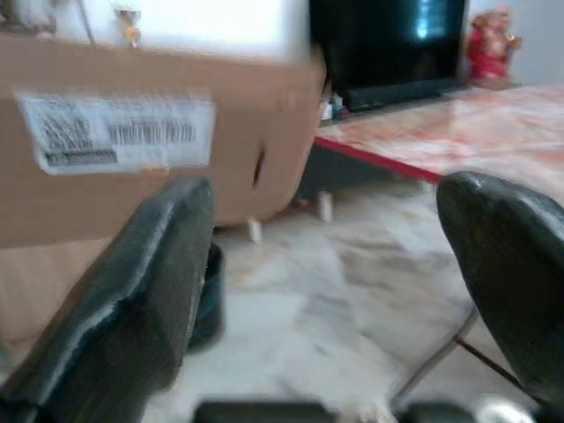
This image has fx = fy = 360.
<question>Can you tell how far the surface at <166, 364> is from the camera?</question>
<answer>68 mm or so.</answer>
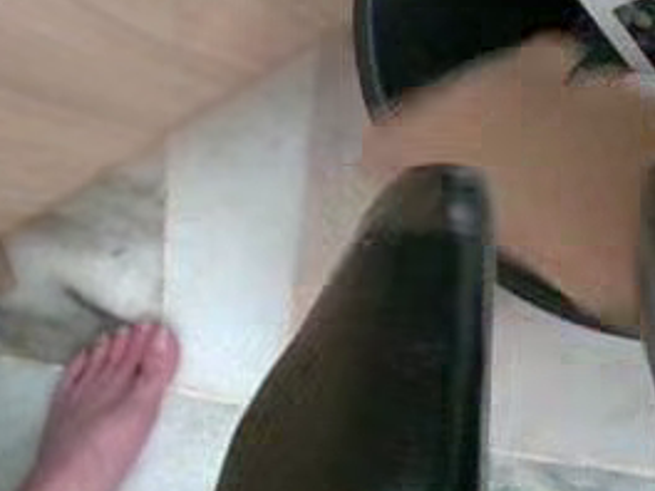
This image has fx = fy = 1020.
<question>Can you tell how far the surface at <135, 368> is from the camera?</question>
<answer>789 mm or so.</answer>
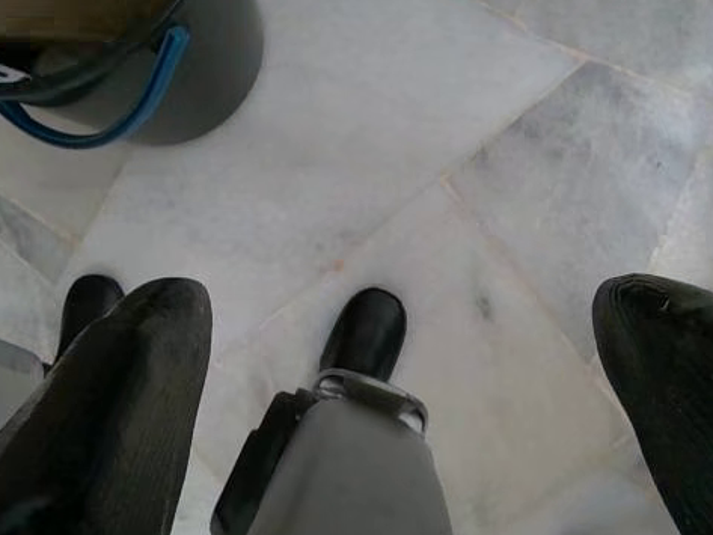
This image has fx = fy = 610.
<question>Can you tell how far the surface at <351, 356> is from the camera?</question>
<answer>581 mm or so.</answer>
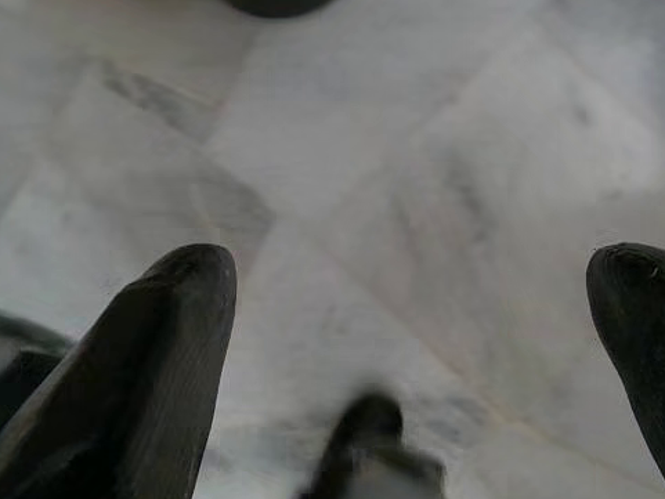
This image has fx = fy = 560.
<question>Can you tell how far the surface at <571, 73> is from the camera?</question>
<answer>644 mm or so.</answer>
